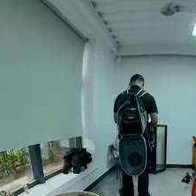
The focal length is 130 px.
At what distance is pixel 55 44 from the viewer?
214.7cm

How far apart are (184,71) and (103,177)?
3.17 m

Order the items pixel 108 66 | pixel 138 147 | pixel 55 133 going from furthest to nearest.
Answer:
pixel 108 66, pixel 55 133, pixel 138 147

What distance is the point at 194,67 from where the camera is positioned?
2.88 m

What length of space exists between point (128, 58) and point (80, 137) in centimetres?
234.4

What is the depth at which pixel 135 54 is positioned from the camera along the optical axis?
351.0 cm

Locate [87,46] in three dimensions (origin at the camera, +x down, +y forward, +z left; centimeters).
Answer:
(-101.3, 290.5, 23.4)

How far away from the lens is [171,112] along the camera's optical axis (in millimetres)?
2878

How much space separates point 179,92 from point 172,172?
1.99 m

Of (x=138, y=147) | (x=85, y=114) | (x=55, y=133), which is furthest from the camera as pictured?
(x=85, y=114)

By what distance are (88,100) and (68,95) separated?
42.5cm

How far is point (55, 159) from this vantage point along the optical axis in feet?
7.11

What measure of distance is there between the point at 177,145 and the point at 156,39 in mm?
2652

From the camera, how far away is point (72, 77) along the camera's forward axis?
2.49 meters

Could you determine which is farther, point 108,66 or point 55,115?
point 108,66

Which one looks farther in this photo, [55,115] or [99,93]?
[99,93]

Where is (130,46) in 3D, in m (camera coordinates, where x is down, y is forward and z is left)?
(-1.375, 3.618, -0.744)

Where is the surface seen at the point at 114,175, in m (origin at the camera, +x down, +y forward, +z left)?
(1.660, 2.658, -0.252)

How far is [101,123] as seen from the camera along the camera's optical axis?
9.281ft

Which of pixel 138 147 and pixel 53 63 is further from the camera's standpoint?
pixel 53 63

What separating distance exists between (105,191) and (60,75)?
6.463 feet

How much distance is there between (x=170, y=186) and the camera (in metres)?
1.72

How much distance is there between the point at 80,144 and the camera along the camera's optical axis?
255.4 cm
